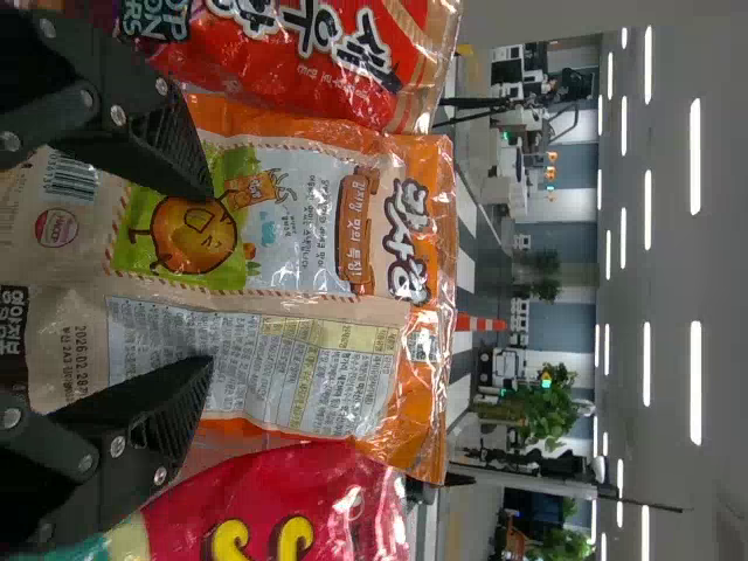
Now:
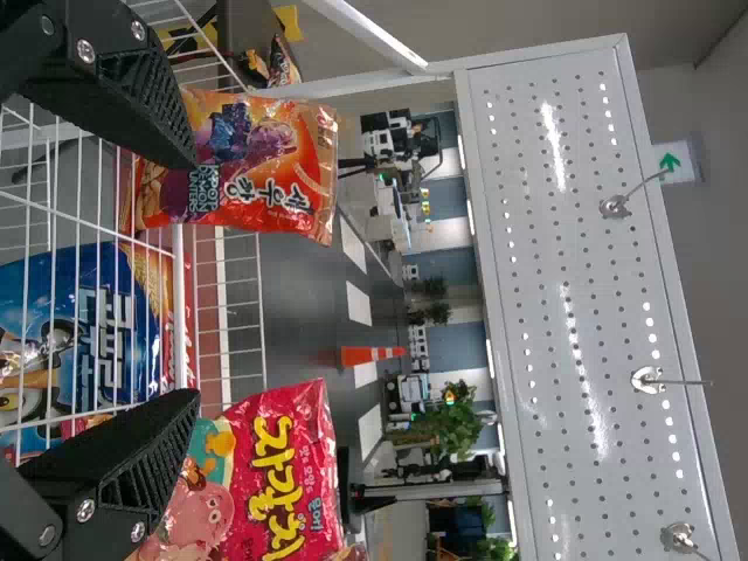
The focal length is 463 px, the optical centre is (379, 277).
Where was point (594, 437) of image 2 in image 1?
out of view
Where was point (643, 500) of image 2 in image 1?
out of view
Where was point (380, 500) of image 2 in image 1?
[457, 478]
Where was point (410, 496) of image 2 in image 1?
[491, 481]
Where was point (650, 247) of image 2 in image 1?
out of view
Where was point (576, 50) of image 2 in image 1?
out of view
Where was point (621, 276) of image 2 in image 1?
out of view
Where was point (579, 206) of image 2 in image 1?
out of view
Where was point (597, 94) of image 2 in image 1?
out of view
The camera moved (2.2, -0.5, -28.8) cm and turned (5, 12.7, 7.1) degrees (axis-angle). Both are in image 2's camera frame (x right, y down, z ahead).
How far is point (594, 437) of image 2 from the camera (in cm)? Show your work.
Same point in image 1: out of view, so can't triangulate
Estimated depth ~ 44.9 cm
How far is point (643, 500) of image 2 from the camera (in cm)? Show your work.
Same point in image 1: out of view, so can't triangulate
Estimated depth ~ 43.7 cm
